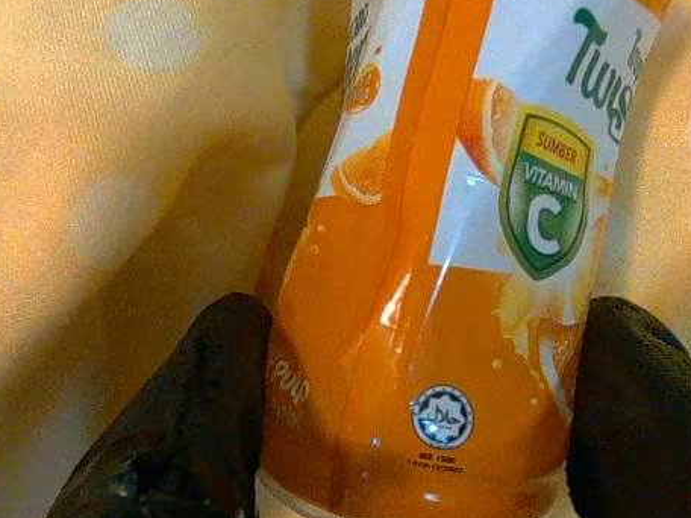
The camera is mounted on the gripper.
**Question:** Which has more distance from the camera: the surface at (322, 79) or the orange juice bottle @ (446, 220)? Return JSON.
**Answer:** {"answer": "surface at (322, 79)"}

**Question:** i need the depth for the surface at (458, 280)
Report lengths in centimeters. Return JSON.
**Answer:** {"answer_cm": 7.5}

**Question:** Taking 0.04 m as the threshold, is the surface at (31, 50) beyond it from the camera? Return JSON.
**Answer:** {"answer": true}

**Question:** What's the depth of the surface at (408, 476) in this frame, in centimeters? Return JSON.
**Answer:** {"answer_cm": 7.4}

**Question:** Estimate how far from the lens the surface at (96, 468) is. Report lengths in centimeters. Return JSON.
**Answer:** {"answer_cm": 6.4}

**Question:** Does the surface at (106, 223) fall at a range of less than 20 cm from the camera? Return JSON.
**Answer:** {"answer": true}

